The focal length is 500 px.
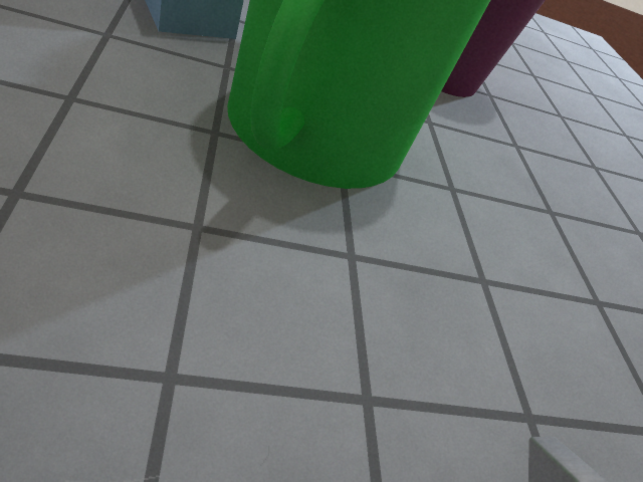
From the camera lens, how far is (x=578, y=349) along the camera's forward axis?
0.192 metres

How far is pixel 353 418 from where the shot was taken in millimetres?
143

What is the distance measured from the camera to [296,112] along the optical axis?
0.189 m

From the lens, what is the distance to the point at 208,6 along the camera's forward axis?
0.839 feet

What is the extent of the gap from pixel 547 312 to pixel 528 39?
33.9cm

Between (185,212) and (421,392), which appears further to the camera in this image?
(185,212)

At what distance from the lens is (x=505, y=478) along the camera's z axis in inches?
5.72

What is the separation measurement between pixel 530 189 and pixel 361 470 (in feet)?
0.619

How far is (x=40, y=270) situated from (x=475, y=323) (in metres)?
0.146

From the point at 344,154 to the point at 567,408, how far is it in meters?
0.123

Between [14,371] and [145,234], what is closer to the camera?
[14,371]

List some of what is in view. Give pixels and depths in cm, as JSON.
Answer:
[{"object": "cup", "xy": [489, 43], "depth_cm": 28.8}, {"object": "mug", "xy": [344, 81], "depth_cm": 17.8}]

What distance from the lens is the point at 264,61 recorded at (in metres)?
0.143

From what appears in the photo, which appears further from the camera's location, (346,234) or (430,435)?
(346,234)

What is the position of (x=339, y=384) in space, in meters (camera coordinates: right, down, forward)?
(0.005, 0.043, 0.149)

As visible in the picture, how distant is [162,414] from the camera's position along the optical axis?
0.417 ft

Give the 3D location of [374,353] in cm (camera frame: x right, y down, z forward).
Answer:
(1.7, 3.6, 16.1)

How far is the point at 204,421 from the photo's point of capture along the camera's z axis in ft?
0.424
